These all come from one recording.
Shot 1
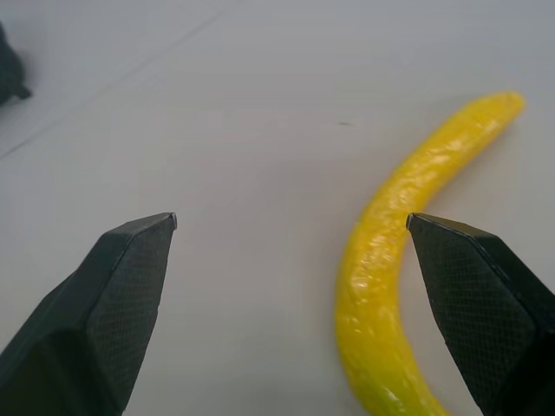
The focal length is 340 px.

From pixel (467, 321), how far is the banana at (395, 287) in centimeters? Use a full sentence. The Euclidean distance from pixel (467, 321) to the banana at (395, 287) measures 6.4 centimetres.
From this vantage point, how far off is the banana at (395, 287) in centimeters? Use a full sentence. The camera sees the banana at (395, 287) at a depth of 13.5 centimetres.
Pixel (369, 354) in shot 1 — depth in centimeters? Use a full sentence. From where the picture was taken, pixel (369, 354) in shot 1 is about 12.2 centimetres away.
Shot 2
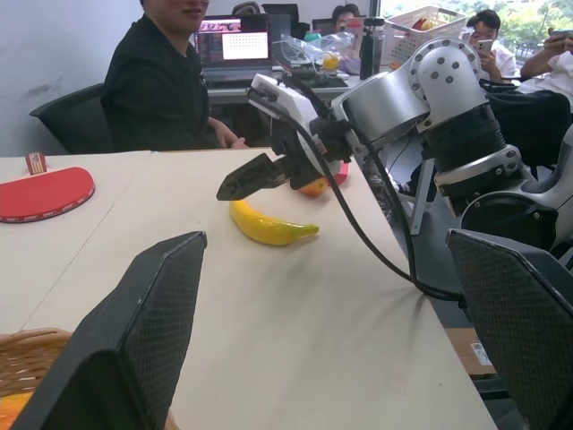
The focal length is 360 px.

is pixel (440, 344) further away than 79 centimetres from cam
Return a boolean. false
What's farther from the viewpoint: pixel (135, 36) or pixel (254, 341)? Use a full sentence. Between pixel (135, 36) and pixel (254, 341), the greater distance from the camera belongs to pixel (135, 36).
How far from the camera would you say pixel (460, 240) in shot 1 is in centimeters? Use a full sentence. Pixel (460, 240) in shot 1 is at a depth of 7.5 centimetres.
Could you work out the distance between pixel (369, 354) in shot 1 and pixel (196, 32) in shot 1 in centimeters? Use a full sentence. The distance from pixel (369, 354) in shot 1 to pixel (196, 32) in shot 1 is 26.5 centimetres.
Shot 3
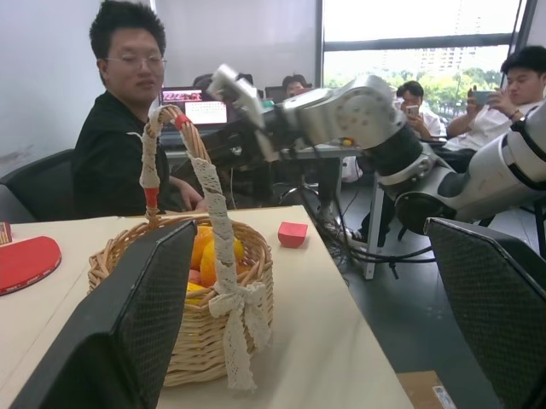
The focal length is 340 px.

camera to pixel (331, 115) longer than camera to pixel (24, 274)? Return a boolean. false
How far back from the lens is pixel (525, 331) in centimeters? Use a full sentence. The estimated depth of pixel (525, 331) from the camera is 6.5 centimetres.
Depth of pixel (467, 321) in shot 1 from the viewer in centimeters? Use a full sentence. From where the picture was taken, pixel (467, 321) in shot 1 is about 7.2 centimetres away.
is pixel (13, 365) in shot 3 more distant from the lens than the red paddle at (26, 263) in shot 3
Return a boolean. false
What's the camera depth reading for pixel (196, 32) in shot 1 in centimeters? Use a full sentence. Pixel (196, 32) in shot 1 has a depth from the camera of 27.4 centimetres.
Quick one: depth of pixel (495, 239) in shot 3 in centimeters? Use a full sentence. From where the picture was taken, pixel (495, 239) in shot 3 is about 7.5 centimetres away.
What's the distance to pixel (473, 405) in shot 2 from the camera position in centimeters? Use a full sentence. Pixel (473, 405) in shot 2 appears at a camera distance of 28.1 centimetres.
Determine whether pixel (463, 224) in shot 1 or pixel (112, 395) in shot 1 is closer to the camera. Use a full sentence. Between pixel (463, 224) in shot 1 and pixel (112, 395) in shot 1, the one closer to the camera is pixel (112, 395) in shot 1.
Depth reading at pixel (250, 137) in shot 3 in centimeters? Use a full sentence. From the look of it, pixel (250, 137) in shot 3 is 34.2 centimetres from the camera.
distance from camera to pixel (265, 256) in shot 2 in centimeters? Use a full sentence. From the lens, pixel (265, 256) in shot 2 is about 44.9 centimetres away.
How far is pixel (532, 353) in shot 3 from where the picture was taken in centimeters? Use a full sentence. Seen from the camera, pixel (532, 353) in shot 3 lies at a depth of 6.2 centimetres.
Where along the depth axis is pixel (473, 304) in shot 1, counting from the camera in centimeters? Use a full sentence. From the lens, pixel (473, 304) in shot 1 is about 7.0 centimetres away.
